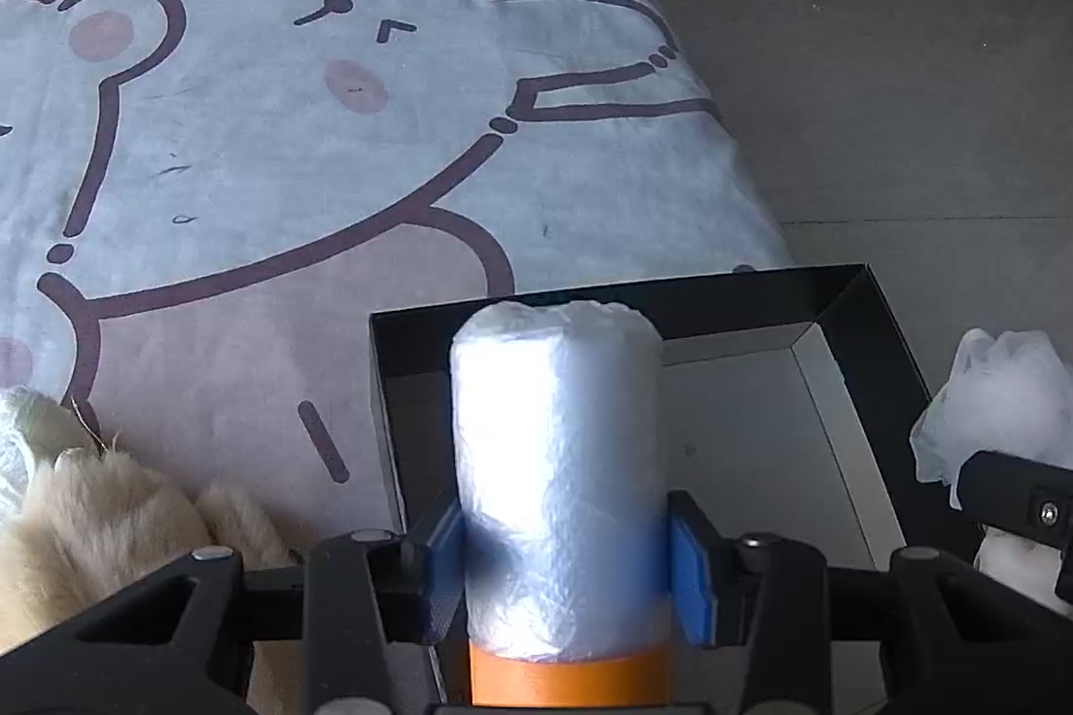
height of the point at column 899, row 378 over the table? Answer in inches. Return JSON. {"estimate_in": 2.3}
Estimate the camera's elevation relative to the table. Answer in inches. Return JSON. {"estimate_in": 10.4}
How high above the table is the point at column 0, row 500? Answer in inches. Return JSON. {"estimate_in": 1.8}
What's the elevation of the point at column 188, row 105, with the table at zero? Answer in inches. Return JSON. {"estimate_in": 0.0}
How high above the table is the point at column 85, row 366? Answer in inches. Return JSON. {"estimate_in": 0.0}
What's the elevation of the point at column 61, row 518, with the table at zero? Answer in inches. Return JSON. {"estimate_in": 2.8}
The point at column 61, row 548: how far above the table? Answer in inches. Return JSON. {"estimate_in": 2.8}
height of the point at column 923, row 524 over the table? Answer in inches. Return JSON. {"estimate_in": 1.5}
